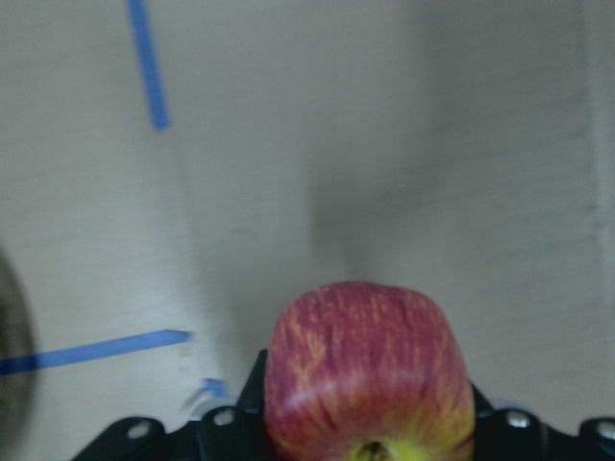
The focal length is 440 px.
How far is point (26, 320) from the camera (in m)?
0.236
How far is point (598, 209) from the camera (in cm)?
23.0
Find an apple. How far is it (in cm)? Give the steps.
Location: (368, 383)
Edge pixels: (265, 371), (465, 371)
Size in pixels = 465 - 265 = 200 px
Real size ~ 5.4 cm
Depth = focal length * real size / size in pixels = 440 * 5.4 / 200 = 11.9 cm
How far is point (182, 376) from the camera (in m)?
0.240
